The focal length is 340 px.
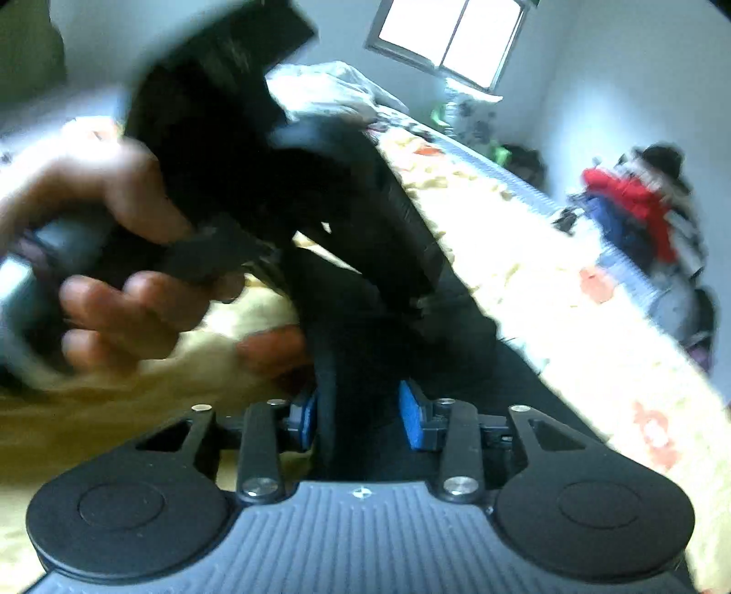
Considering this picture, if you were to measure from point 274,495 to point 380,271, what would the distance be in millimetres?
105

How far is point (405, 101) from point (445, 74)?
1.275 feet

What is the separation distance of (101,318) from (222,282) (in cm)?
5.0

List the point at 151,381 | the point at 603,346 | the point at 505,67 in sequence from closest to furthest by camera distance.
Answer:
the point at 151,381 < the point at 603,346 < the point at 505,67

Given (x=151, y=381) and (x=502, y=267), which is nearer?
(x=151, y=381)

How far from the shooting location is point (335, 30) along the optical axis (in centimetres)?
152.8

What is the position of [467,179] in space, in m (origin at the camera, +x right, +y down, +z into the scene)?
(0.222, -0.276, 0.683)

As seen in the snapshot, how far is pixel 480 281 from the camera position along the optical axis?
1.140ft

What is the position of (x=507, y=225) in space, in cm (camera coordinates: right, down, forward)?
(25.2, -14.2, 55.4)

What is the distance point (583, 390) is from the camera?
25.8cm

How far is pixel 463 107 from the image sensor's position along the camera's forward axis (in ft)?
6.27

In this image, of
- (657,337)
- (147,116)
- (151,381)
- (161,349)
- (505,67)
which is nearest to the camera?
(147,116)

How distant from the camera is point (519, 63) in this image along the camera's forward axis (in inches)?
79.10

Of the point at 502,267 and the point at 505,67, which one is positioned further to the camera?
the point at 505,67

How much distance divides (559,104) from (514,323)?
9.470ft

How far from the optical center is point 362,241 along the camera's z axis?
0.14 m

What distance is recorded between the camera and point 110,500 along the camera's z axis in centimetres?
4.1

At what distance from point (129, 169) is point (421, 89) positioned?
2.40 meters

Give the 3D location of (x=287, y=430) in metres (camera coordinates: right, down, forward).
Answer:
(-0.021, 0.034, 0.088)

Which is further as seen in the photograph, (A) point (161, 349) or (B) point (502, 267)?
(B) point (502, 267)

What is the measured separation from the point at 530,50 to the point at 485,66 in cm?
50.5

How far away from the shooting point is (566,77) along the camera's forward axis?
199.9 cm

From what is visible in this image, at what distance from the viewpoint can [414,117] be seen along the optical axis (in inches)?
80.44
